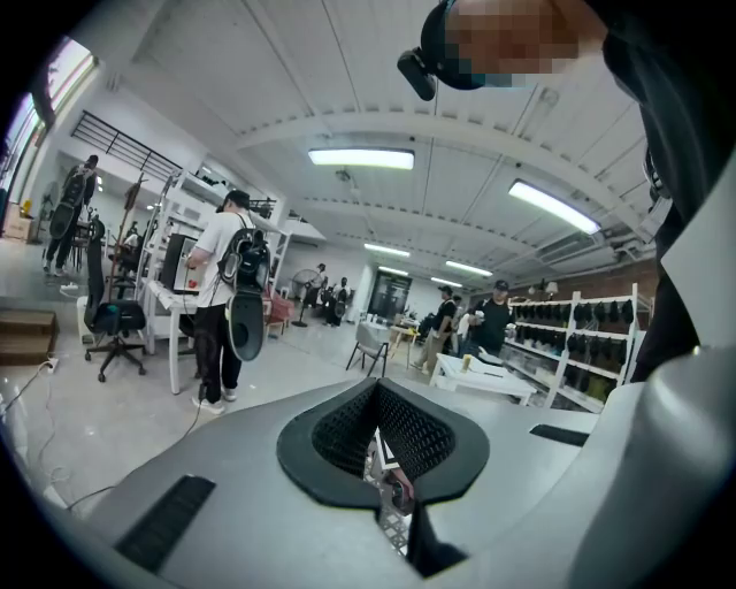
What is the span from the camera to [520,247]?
2708mm

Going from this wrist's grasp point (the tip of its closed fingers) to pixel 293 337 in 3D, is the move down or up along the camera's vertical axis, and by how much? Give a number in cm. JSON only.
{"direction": "down", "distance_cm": 76.1}

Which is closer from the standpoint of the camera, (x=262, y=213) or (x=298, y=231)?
(x=298, y=231)

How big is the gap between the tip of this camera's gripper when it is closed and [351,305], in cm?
485.4

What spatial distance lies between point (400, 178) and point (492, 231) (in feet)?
6.458

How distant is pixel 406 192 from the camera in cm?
243.2

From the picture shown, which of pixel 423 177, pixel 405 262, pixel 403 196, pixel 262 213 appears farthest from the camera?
pixel 262 213

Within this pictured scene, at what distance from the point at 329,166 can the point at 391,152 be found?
1.293m

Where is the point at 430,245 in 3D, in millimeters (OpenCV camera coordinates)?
(1531, -1251, 4272)

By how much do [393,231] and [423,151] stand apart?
2467 mm

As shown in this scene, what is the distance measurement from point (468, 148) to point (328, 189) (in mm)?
2386

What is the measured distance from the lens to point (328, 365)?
2.385 m

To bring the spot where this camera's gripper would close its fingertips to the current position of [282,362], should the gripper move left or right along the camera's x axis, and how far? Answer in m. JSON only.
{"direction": "left", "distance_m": 1.164}

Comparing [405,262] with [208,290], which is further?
[405,262]

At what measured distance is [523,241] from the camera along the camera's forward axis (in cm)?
253.5

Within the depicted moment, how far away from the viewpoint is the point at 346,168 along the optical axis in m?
2.177

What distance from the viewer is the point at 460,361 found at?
1.459m

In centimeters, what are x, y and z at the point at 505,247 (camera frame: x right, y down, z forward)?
(267.4, -92.1, 290.9)

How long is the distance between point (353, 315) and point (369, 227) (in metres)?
2.504

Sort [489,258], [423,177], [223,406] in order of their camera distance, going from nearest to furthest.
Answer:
[223,406]
[423,177]
[489,258]

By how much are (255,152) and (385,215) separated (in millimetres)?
2522

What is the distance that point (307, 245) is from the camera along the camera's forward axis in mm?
5177

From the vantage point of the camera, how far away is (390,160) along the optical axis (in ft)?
4.762

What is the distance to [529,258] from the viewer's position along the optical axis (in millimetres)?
2774

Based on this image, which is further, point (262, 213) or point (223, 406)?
point (262, 213)

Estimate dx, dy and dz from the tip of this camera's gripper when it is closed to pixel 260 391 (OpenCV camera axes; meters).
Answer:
(-1.070, 0.886, 1.263)

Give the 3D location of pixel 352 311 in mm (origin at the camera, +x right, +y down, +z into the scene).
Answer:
(-545, 500, 4983)
